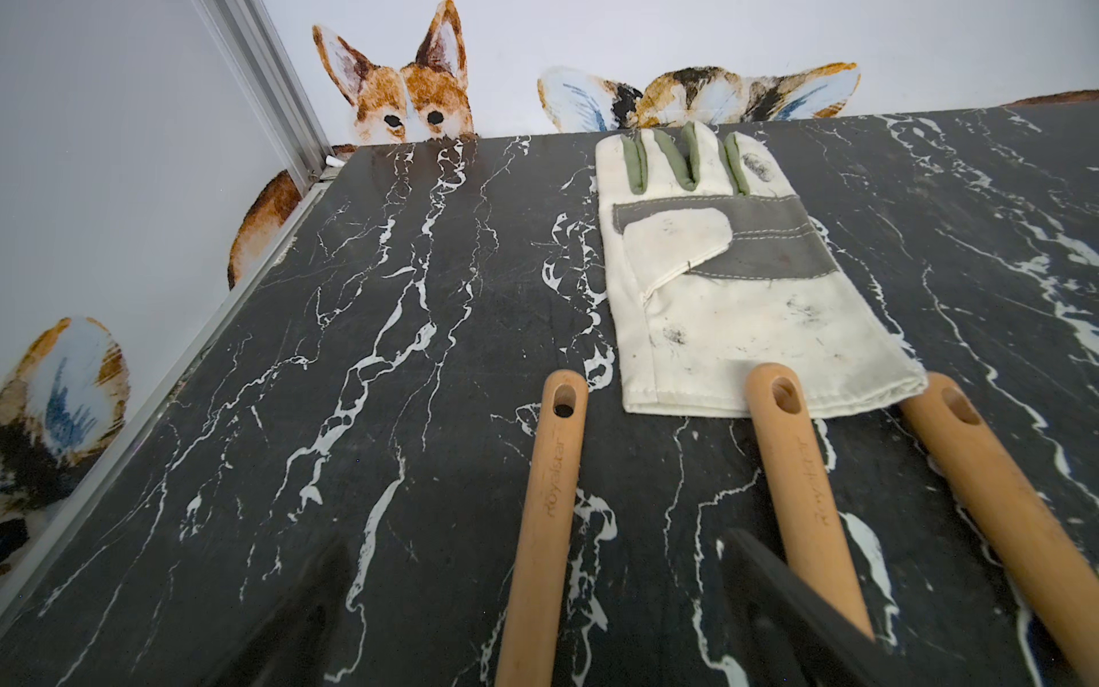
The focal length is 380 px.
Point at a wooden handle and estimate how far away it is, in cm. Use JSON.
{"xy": [528, 645], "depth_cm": 12.2}
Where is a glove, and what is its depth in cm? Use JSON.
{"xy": [730, 292], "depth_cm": 21.4}
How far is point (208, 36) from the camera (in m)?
0.322
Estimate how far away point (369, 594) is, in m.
0.148
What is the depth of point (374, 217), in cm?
30.6
